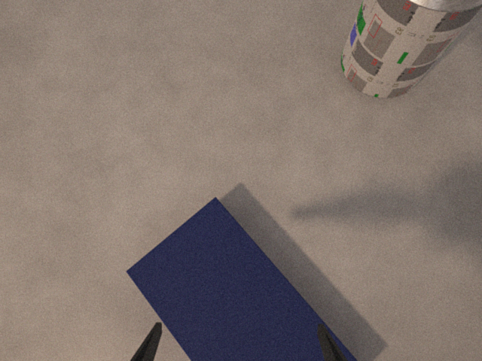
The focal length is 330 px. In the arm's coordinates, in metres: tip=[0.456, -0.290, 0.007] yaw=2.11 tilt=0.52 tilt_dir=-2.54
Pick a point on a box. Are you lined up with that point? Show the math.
Box: at (227, 295)
Spot straight below the gripper: (243, 309)
Offset right in the picture ≈ -0.012 m
Offset up in the picture ≈ 0.009 m
Picture right, in the arm's axes = (cos(yaw), sin(yaw)) = (cos(2.11), sin(2.11)) = (-0.513, 0.858)
Picture up, in the arm's axes = (-sin(yaw), cos(yaw)) = (-0.858, -0.513)
Move = offset right × picture right + offset up × picture up = -0.012 × (-0.513, 0.858) + 0.009 × (-0.858, -0.513) = (-0.002, -0.015) m
Target = tip + move = (0.456, -0.290) + (-0.002, -0.015) = (0.454, -0.305) m
Distance to move = √((-0.002)² + (-0.015)²) = 0.015 m
Lined up (within 0.02 m)? 0.015 < 0.02, so yes
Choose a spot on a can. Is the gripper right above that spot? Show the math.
Can: at (401, 42)
Spot straight below the gripper: (243, 309)
Offset right in the picture ≈ 0.110 m
Offset up in the picture ≈ 0.180 m
Picture right, in the arm's axes = (cos(yaw), sin(yaw)) = (cos(2.11), sin(2.11)) = (-0.513, 0.858)
Picture up, in the arm's axes = (-sin(yaw), cos(yaw)) = (-0.858, -0.513)
Move = offset right × picture right + offset up × picture up = 0.110 × (-0.513, 0.858) + 0.180 × (-0.858, -0.513) = (-0.211, 0.002) m
Target = tip + move = (0.456, -0.290) + (-0.211, 0.002) = (0.245, -0.288) m
Distance to move = √((-0.211)² + 0.002²) = 0.211 m
Lined up (within 0.02 m)? 0.211 ≥ 0.02, so no
